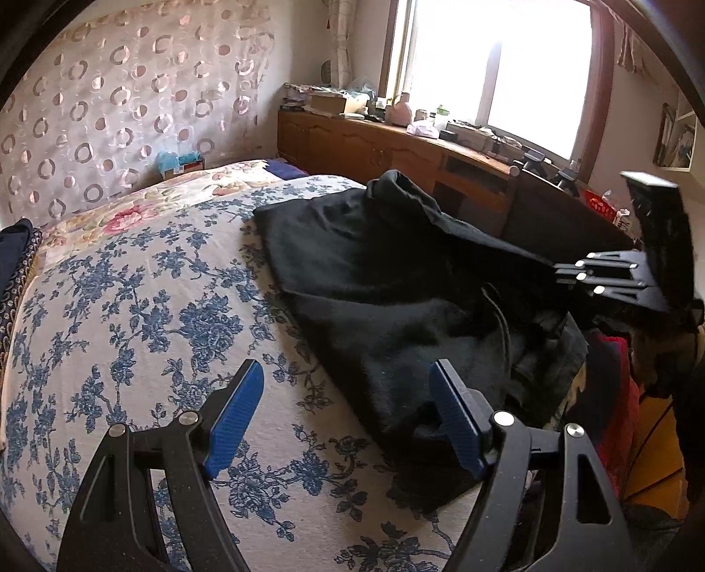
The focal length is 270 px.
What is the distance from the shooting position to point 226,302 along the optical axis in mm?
217

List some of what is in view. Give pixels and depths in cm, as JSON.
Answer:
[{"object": "wooden sideboard", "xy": [397, 150], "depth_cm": 134.8}, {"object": "blue-flowered bedspread", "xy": [132, 317], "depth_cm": 18.6}, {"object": "crumpled black garment", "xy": [388, 282], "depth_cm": 24.2}]

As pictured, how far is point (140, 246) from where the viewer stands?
0.854 ft

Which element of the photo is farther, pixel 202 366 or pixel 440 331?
pixel 440 331

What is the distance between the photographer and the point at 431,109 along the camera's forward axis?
1456mm

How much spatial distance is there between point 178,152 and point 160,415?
2.079m

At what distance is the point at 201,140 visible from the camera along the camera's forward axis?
1.566m

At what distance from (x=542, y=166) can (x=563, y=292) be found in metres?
1.351

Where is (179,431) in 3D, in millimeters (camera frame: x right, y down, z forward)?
(-49, 39, 62)

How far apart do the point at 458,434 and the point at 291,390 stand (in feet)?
0.384

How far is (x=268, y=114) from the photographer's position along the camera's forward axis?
70.67 inches

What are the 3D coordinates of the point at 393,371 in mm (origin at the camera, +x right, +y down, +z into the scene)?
(29, 46, 165)

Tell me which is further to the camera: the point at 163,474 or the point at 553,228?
the point at 553,228

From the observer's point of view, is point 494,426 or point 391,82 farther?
point 391,82

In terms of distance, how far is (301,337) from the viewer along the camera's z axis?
201mm

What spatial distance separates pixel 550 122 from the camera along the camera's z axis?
1024 millimetres

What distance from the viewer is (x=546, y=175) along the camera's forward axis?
104.6 centimetres

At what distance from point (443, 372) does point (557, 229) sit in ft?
2.731
